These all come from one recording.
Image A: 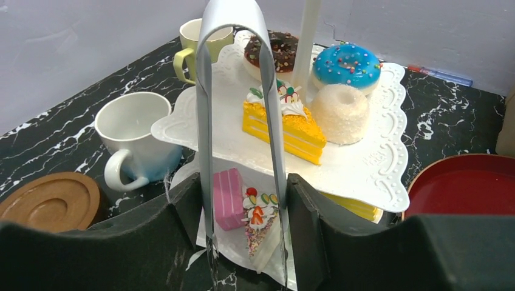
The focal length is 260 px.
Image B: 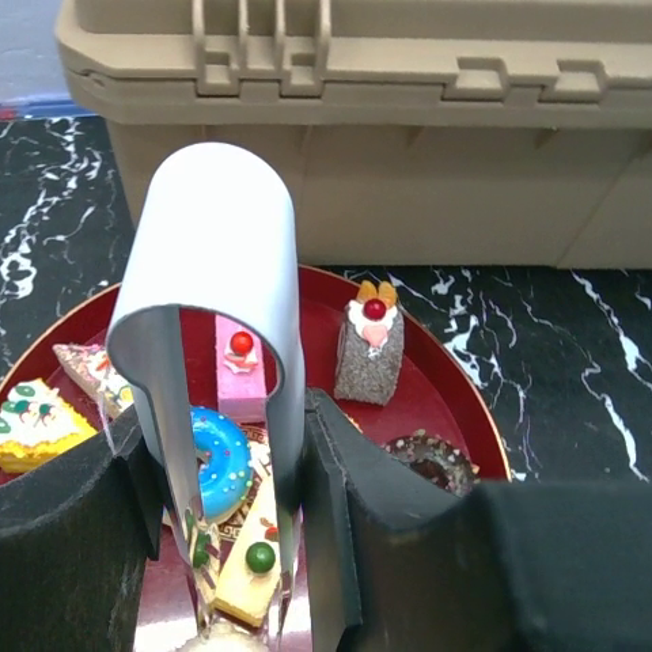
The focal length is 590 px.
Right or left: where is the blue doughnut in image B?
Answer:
left
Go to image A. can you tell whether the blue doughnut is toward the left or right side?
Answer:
right
